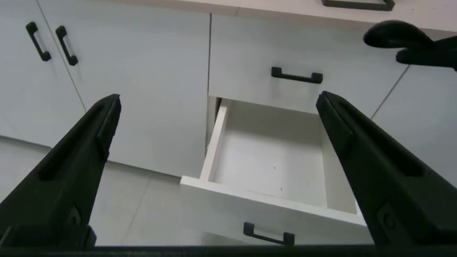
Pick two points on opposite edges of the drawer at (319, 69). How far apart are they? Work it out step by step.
Actual size ≈ 36.9 cm
Edges: (210, 57), (397, 79)
Size in pixels = √((397 - 210)² + (79 - 57)²) = 188 px
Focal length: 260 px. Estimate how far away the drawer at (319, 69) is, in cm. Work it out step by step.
Distance from the camera = focal length × actual size / size in pixels = 260 × 36.9 / 188 = 51.0 cm
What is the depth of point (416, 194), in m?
0.071
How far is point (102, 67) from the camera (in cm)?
64.3
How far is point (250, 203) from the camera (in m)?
0.437
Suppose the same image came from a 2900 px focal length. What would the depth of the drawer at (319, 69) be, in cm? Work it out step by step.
Distance from the camera = focal length × actual size / size in pixels = 2900 × 36.9 / 188 = 569.2 cm
